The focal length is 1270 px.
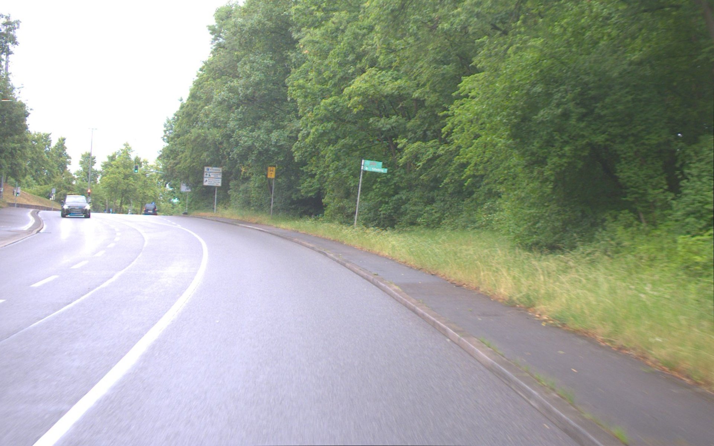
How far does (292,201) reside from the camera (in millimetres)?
74455

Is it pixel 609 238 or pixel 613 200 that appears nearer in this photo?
pixel 609 238

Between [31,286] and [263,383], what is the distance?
12.0 m

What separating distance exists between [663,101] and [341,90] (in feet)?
87.0

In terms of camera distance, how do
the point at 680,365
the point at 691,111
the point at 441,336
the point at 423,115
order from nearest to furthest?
the point at 680,365 → the point at 441,336 → the point at 691,111 → the point at 423,115

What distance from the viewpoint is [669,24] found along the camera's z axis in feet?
80.0

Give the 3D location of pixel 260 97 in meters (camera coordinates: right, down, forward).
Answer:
(-5.51, -7.03, 74.47)

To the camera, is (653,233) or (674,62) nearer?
(653,233)

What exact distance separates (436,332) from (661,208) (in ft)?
33.0

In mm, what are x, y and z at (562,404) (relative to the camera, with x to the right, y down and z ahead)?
(1470, 1306, 9015)

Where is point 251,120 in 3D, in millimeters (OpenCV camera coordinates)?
(-5828, -5495, 72248)

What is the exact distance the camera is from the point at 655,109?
78.2 ft

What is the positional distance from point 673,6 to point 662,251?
539 cm

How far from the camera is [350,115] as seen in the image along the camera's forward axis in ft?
174

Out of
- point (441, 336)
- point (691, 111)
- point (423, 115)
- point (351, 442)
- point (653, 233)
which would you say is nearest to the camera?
point (351, 442)

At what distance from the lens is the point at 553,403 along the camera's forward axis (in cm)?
910

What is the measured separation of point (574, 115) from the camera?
952 inches

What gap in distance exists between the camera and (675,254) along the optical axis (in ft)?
66.9

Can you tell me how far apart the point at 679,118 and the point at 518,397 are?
1485cm

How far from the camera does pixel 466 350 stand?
13.0 meters

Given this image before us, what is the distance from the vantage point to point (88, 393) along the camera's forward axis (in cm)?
1002

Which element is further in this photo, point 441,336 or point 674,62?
point 674,62

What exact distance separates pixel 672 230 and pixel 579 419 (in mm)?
15649
